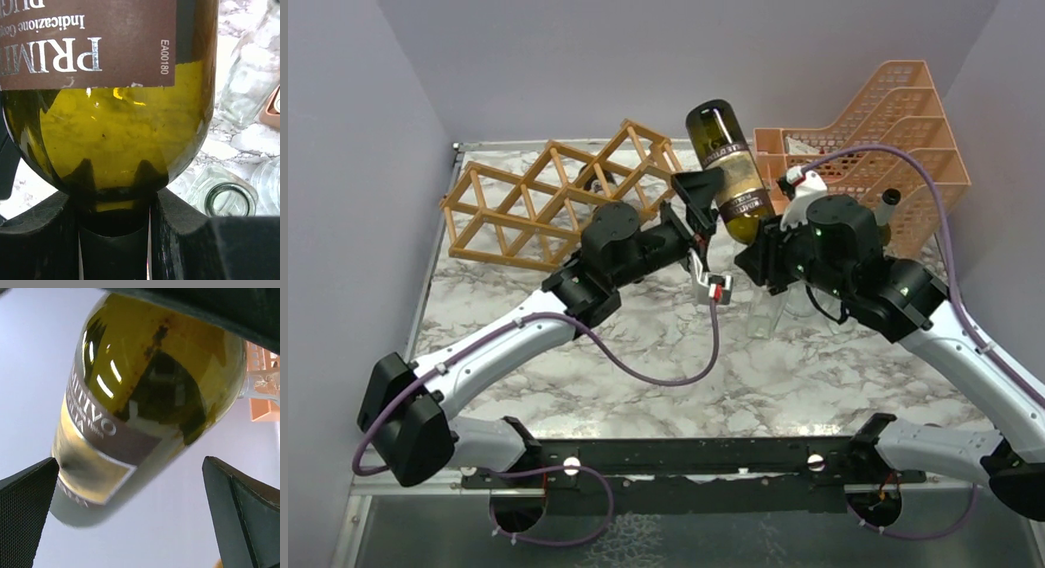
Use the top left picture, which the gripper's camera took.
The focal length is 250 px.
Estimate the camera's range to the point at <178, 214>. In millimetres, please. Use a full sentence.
The distance from the camera to the point at <178, 214> is 80mm.
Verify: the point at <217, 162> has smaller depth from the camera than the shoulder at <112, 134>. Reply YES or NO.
NO
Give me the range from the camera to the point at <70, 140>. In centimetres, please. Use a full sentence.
From the viewpoint of this photo, the point at <70, 140> is 6.5cm away.
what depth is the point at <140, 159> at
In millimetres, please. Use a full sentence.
From the viewpoint of this photo, the point at <140, 159> is 69mm away.
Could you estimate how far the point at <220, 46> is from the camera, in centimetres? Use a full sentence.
The point at <220, 46> is at a depth of 44.2cm.
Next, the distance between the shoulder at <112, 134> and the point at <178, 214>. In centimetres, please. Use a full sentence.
As the crow flies, the shoulder at <112, 134> to the point at <178, 214> is 3.5cm.
